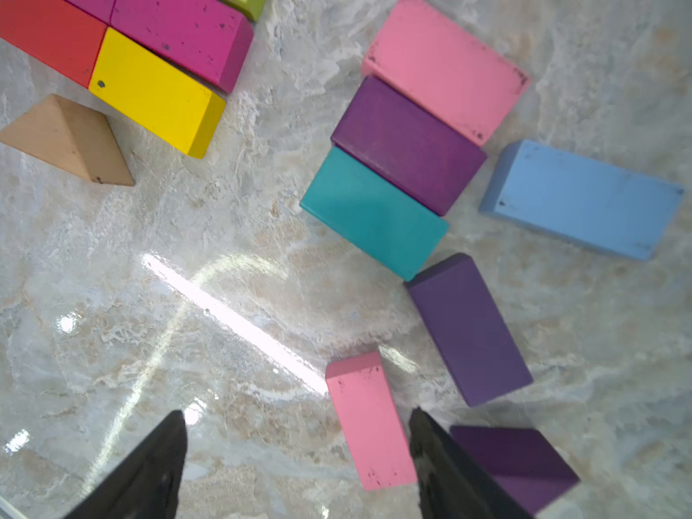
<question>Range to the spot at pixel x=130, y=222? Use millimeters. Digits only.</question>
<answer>150</answer>
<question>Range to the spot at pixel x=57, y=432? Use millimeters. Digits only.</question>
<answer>170</answer>
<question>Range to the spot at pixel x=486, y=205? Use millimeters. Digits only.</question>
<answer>140</answer>
